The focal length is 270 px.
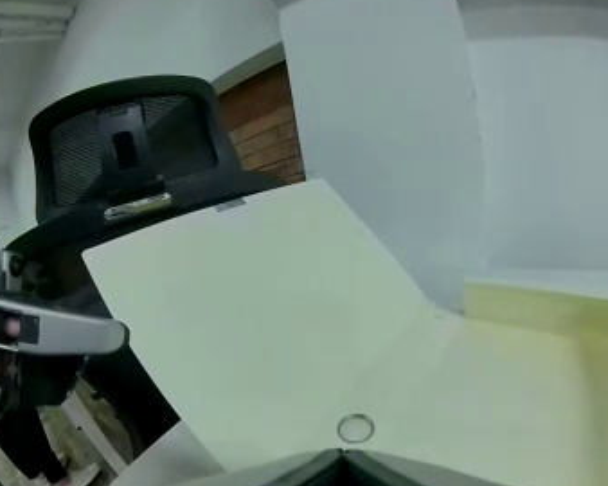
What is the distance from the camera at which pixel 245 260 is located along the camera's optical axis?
0.276m

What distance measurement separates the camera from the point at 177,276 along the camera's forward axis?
0.779 ft

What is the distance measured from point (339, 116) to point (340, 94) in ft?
0.161

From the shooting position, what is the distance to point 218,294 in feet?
0.797

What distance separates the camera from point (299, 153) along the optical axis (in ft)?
2.908

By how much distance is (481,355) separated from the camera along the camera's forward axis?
0.218m

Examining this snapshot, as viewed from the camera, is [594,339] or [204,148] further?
[204,148]

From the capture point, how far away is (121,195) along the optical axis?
0.340 m

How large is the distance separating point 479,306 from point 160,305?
33.6cm

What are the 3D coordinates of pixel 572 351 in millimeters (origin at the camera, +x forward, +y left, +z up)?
(173, -261, -92)

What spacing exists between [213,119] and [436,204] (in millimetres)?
446

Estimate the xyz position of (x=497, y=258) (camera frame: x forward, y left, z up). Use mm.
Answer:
(503, -414, -15)

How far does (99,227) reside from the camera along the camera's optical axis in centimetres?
33.6

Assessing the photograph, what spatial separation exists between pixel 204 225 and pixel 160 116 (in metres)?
0.214

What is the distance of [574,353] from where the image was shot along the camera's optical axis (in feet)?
0.557

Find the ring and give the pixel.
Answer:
[353,429]

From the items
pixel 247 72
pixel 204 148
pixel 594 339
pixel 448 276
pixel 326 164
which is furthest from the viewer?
pixel 247 72

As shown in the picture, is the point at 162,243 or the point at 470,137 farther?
the point at 470,137
